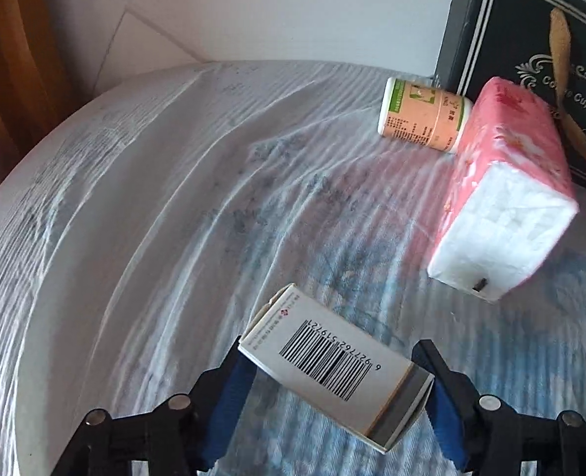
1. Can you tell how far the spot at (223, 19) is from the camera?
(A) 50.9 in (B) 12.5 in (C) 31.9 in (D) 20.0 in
(B) 12.5 in
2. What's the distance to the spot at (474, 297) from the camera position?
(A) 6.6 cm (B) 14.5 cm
(B) 14.5 cm
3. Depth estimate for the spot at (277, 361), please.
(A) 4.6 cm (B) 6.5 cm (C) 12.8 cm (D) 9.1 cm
(D) 9.1 cm
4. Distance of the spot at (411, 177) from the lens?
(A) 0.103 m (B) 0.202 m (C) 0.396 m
(B) 0.202 m
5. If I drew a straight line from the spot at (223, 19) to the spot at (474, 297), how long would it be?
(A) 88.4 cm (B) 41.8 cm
(B) 41.8 cm
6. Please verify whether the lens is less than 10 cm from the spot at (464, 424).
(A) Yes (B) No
(A) Yes
